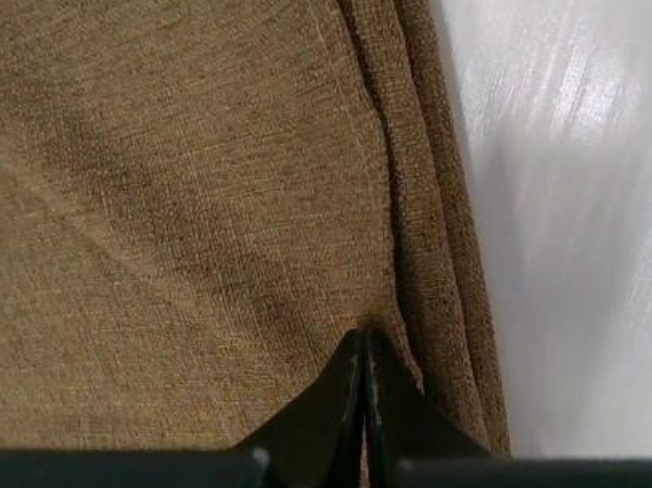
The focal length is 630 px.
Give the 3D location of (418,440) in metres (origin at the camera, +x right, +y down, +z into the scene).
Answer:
(0.012, 0.026, 0.082)

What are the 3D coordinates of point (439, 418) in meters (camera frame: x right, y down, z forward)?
(0.017, 0.026, 0.091)

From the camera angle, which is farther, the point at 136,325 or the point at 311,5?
the point at 136,325

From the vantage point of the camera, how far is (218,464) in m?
0.034

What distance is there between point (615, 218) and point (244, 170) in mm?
84

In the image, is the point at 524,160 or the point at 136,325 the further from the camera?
the point at 136,325

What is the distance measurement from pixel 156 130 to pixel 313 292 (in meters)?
0.058

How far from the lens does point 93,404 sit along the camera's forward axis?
0.200m

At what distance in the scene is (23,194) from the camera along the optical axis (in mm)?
192

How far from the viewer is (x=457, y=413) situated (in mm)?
139

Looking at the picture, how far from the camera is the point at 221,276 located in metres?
0.161

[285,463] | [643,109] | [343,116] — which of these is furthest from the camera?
[343,116]

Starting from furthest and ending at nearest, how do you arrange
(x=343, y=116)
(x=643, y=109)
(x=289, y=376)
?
(x=289, y=376) > (x=343, y=116) > (x=643, y=109)

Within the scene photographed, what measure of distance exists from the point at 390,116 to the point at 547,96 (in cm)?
3.2

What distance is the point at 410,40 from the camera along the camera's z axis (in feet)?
0.422

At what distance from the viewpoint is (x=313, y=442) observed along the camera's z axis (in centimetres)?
8.2

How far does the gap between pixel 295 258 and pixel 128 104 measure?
2.34 inches

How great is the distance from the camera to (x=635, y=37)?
0.112 m

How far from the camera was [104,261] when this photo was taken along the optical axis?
182 millimetres

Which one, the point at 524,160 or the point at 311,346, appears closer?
the point at 524,160

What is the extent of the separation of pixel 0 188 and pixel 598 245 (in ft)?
0.558

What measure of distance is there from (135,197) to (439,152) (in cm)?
8.3

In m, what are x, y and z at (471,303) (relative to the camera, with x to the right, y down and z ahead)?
(0.032, 0.013, 0.135)
